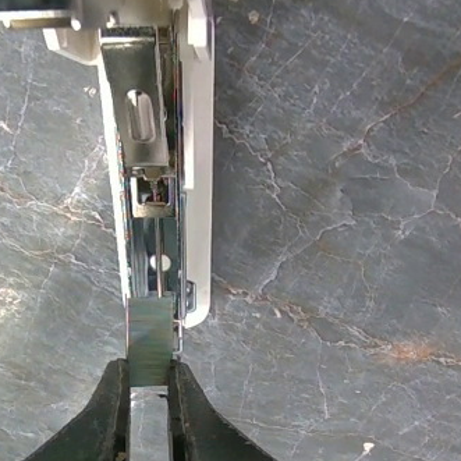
Prompt: For the stapler at (x=155, y=70), what's the left/right correction for the gripper, in centimetres? Digits only. Positive means left.
Response: -0.2

Prompt: How far ahead of the fingertips is the stapler at (x=155, y=70), measured along the gripper's pointing direction, in centimetres? Digits only.
Response: 2.5

